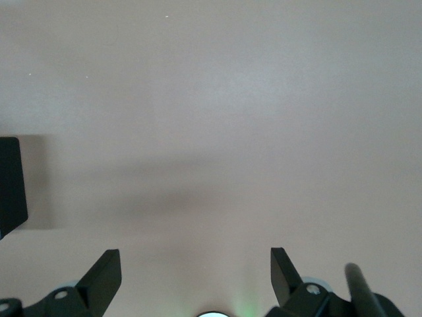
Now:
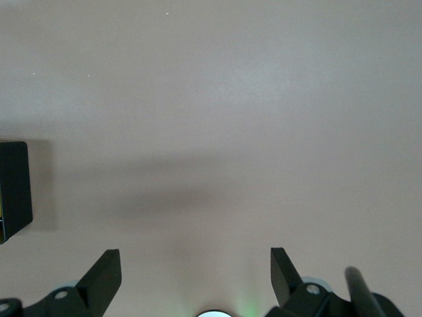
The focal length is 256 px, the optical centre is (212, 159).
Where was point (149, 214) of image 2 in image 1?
[147, 216]
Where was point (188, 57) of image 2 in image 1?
[187, 60]
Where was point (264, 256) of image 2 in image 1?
[263, 256]
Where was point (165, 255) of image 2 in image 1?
[163, 256]
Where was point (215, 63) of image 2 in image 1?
[214, 66]
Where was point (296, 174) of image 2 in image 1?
[293, 175]
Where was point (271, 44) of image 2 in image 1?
[269, 48]
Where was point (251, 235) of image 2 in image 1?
[249, 235]
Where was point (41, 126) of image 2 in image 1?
[37, 127]
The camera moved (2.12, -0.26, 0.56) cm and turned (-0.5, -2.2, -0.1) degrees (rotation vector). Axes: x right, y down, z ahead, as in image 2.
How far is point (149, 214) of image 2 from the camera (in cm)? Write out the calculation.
In image 1: (147, 216)
Lens distortion: small
With the camera's turn undone = (147, 216) rotated by (0.5, 2.2, 0.1) degrees = (157, 213)
Parallax in x = 157 - 149 = 8 px, too small to triangulate
Estimated depth: about 67.4 cm
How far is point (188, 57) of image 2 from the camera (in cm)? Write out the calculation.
In image 1: (187, 60)
Lens distortion: small
With the camera's turn undone = (187, 60) rotated by (0.5, 2.2, 0.1) degrees = (197, 58)
Parallax in x = 197 - 188 = 9 px, too small to triangulate
Estimated depth: about 60.3 cm
